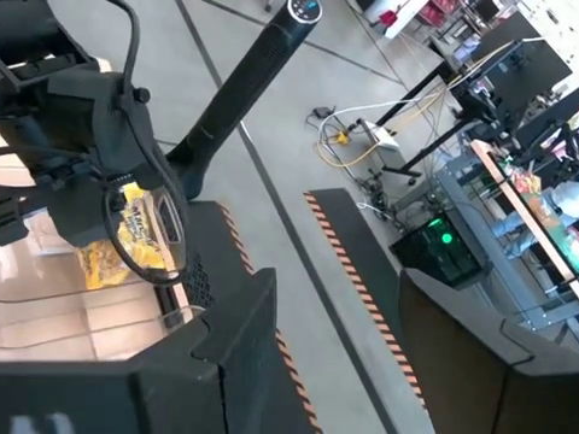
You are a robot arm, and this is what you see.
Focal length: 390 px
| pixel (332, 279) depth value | 2.27 meters |
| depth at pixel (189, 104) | 2.25 meters |
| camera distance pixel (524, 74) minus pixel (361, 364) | 0.41 meters |
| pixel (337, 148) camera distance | 3.20 meters |
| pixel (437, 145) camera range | 3.23 meters |
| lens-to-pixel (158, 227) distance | 0.60 meters |
